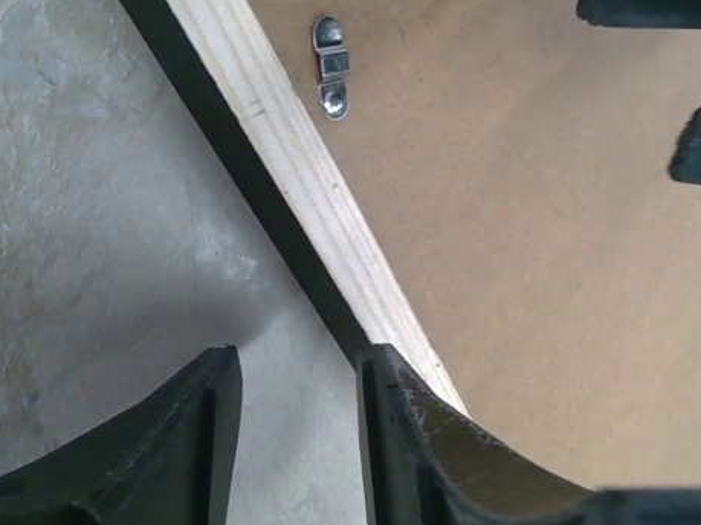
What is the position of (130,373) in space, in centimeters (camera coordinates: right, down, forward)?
(-4.9, 2.5, 14.5)

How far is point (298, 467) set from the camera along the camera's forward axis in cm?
17.9

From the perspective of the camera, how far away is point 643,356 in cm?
27.6

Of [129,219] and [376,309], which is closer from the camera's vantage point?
[129,219]

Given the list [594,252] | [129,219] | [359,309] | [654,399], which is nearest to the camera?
[129,219]

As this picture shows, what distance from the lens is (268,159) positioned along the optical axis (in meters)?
0.137

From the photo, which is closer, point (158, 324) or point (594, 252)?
point (158, 324)

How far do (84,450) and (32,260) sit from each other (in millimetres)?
57

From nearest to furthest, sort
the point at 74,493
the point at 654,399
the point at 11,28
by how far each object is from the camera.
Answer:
the point at 74,493, the point at 11,28, the point at 654,399

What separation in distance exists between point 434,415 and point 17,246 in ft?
0.282

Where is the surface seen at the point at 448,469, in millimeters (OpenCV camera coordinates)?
(12, 25, 79)

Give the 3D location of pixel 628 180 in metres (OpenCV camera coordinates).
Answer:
(0.101, -0.030, 0.240)

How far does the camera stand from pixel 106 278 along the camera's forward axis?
0.138 m

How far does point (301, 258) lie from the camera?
6.23 inches

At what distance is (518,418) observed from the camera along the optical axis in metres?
0.227

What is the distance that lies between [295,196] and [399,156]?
4.3 centimetres

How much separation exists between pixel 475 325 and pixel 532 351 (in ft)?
0.109

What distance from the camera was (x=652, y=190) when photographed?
25.0 cm

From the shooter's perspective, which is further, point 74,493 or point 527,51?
point 527,51

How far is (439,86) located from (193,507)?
12.9cm

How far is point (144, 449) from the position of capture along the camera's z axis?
85 mm

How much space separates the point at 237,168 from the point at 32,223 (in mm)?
44

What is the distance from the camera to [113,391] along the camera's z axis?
0.470 feet
